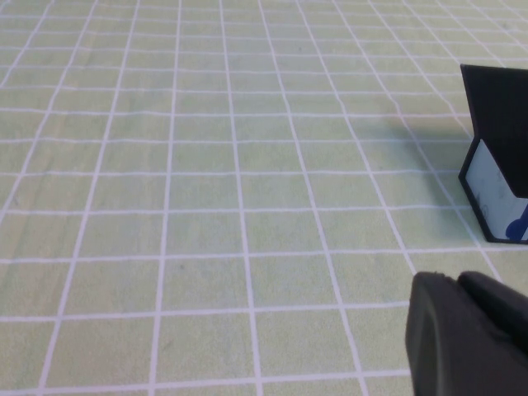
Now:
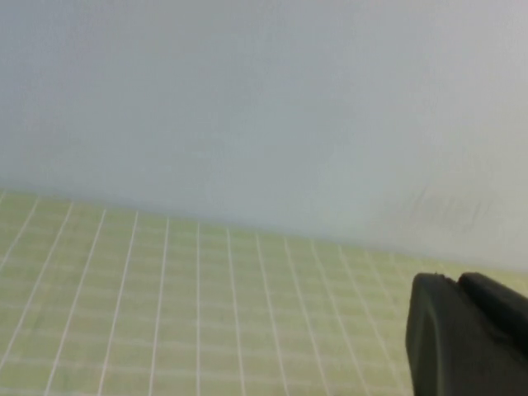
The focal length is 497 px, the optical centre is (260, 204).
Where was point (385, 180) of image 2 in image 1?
out of view
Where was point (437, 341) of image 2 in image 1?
on the gripper
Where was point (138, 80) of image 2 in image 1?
out of view
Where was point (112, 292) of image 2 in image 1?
[169, 29]
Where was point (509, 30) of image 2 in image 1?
out of view
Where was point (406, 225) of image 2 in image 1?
out of view
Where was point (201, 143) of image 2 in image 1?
out of view
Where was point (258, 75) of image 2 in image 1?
out of view
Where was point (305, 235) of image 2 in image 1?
out of view
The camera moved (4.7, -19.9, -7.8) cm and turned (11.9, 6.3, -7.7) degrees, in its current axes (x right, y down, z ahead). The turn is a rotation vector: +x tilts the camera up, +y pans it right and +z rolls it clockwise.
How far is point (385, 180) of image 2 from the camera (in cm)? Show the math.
In image 1: out of view, so can't triangulate
Depth by eye ~ 80.9 cm
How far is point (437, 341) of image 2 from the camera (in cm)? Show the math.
In image 1: it moves with the camera, so can't triangulate
Depth by eye ~ 7.9 cm
